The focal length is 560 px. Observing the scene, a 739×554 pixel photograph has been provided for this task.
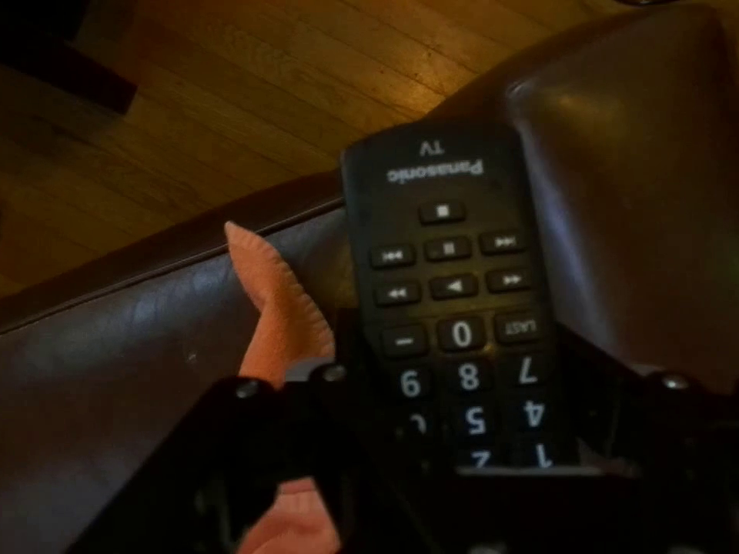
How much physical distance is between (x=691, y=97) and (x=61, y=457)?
1.565 feet

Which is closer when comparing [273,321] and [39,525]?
[273,321]

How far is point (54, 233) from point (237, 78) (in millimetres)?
387

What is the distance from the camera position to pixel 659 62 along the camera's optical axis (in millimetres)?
246

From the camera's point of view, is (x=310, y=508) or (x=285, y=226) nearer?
(x=310, y=508)

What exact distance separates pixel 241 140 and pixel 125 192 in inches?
8.04

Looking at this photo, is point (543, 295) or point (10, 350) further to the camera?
point (10, 350)

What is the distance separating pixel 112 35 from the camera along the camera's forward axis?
0.835 meters

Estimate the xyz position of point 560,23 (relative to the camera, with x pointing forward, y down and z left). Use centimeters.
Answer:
(84.6, -37.2, -27.8)

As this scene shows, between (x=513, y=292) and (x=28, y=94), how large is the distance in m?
0.936

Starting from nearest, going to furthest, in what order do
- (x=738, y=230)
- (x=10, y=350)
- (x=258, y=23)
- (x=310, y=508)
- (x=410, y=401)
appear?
(x=410, y=401) → (x=738, y=230) → (x=310, y=508) → (x=10, y=350) → (x=258, y=23)

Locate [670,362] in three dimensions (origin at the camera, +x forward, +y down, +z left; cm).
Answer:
(24.9, 3.7, -12.8)

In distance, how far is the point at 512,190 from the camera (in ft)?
0.502

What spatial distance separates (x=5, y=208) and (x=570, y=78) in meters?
0.915

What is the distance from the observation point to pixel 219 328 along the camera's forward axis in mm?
430

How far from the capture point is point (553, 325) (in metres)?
0.148

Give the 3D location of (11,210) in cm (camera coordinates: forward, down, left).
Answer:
(87.4, -10.7, 57.3)

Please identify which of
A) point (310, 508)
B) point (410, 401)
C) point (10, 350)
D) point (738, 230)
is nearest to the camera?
point (410, 401)

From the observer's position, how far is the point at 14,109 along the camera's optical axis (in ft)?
2.771

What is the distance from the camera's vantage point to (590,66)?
24.7 centimetres

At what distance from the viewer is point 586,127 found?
0.247 meters

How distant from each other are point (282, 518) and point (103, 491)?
0.575 ft

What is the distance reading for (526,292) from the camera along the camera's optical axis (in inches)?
5.82
